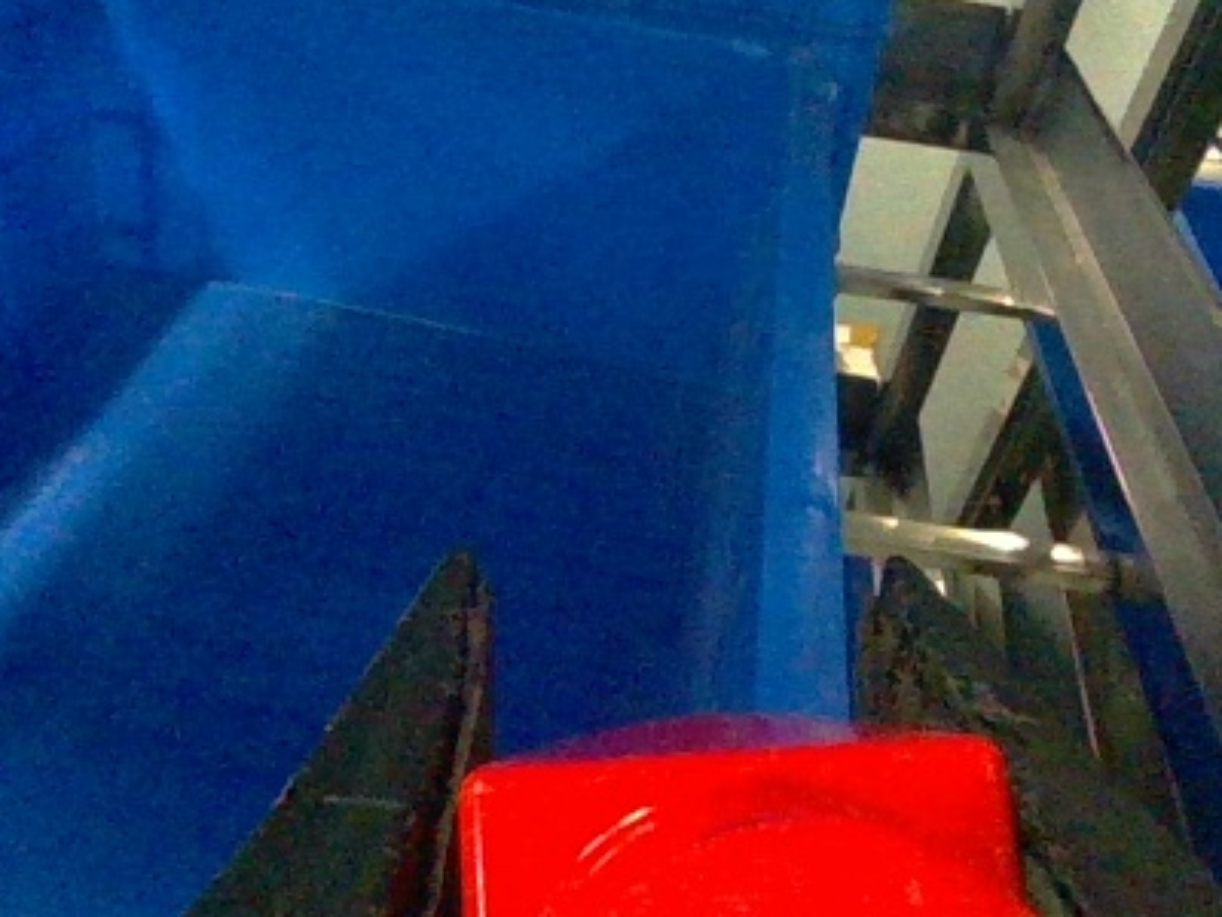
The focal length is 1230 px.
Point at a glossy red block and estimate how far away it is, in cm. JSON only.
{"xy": [743, 881], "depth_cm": 6.4}
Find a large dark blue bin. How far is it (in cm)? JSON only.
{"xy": [29, 466], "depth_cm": 46.1}
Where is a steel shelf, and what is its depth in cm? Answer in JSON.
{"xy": [1156, 438], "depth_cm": 56.2}
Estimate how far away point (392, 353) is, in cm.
54.0
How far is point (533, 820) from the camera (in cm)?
7.0
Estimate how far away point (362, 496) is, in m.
0.469
